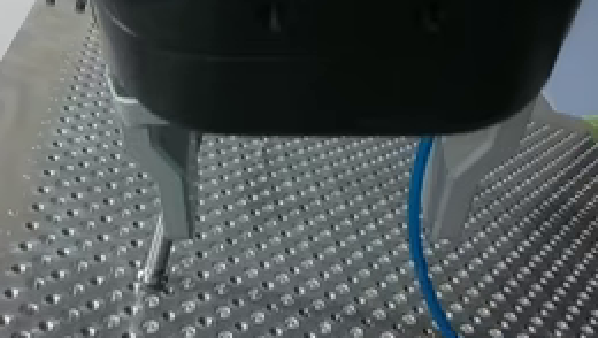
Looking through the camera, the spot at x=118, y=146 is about 50.7 cm away.
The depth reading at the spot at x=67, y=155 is 47.6 cm.
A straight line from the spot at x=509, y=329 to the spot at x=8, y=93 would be 39.7 cm long.
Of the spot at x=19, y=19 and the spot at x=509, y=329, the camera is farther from the spot at x=19, y=19.
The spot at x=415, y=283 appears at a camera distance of 47.0 cm.
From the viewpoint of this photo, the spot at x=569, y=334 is 47.6 cm away.
